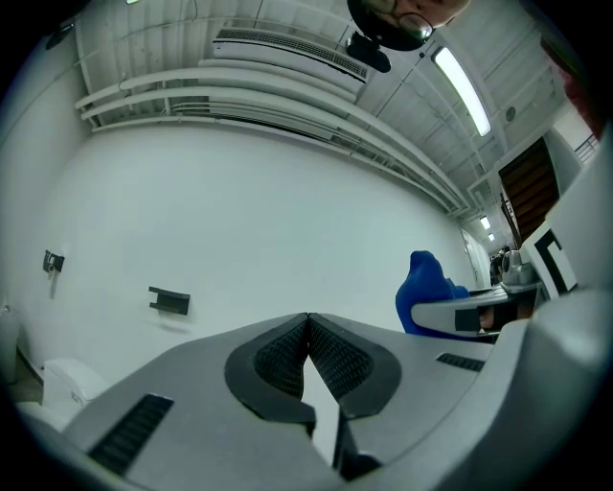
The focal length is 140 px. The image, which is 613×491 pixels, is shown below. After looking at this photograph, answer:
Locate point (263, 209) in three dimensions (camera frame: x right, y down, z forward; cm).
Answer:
(-27.5, -22.9, 91.8)

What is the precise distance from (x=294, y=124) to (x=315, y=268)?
4.884 feet

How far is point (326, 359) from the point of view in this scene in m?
0.083

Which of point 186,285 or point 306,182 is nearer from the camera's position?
point 186,285

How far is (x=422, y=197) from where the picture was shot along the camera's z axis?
2.084 meters

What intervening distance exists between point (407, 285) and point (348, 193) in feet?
4.253

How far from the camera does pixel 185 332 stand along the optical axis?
50.8 centimetres

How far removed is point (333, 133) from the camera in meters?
1.362

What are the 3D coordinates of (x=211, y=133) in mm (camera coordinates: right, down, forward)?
(-920, -1079, 1054)

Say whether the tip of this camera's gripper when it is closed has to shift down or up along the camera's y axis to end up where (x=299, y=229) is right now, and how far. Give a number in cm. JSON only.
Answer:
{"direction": "up", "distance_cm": 15.0}

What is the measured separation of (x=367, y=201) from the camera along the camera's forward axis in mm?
1346

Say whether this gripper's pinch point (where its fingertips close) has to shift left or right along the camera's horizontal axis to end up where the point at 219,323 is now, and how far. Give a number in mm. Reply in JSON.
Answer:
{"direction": "left", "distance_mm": 421}

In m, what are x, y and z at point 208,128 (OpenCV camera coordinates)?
(-0.989, -1.175, 1.070)

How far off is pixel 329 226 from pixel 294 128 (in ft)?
3.930

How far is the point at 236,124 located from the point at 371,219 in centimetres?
159.9

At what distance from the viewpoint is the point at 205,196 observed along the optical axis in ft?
2.664

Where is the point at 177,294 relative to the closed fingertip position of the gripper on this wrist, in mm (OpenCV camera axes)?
(-567, 168, 381)

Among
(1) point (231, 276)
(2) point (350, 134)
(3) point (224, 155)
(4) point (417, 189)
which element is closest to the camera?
(1) point (231, 276)

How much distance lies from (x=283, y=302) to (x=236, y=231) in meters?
0.484

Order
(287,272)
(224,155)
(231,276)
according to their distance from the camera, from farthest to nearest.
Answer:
(224,155) > (287,272) > (231,276)

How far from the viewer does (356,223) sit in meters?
1.162

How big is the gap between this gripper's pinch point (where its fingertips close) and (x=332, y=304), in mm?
788

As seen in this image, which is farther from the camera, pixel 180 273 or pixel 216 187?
pixel 216 187

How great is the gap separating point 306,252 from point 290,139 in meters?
1.297

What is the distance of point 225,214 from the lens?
814mm

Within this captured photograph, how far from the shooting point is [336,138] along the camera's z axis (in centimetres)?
147.5

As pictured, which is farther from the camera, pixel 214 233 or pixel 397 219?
pixel 397 219
